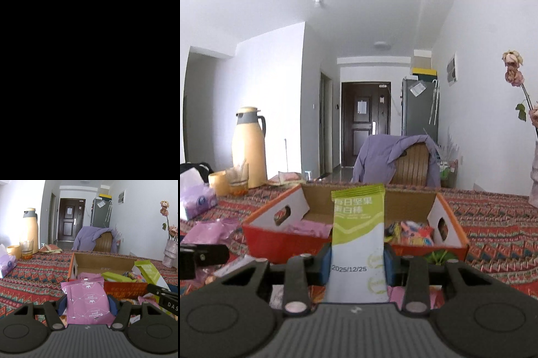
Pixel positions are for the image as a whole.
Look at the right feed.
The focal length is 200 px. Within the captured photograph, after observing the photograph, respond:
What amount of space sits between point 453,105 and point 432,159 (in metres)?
1.320

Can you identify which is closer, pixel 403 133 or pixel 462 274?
pixel 462 274

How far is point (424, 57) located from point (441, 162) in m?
2.443

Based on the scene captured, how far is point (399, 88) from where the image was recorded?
4410mm

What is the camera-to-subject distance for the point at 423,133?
2.999 m

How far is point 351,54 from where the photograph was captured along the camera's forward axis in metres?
3.869

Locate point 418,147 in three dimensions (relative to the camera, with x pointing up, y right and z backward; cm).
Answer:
(20.0, 37.3, -123.9)

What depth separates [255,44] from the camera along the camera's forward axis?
2.498m

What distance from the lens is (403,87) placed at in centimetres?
287.3

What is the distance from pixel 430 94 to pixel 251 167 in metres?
2.874

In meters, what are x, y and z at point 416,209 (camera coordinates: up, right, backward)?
(-0.066, 0.128, -0.444)

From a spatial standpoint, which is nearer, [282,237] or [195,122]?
[282,237]

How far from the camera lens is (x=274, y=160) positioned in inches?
114.30

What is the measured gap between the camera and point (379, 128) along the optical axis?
15.562 feet

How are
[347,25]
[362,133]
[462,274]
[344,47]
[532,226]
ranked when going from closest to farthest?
[462,274], [532,226], [347,25], [344,47], [362,133]

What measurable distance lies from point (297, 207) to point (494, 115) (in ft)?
4.454

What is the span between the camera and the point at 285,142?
2829 mm

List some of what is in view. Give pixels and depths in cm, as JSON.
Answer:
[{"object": "green packet", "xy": [357, 236], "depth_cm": 13.9}]
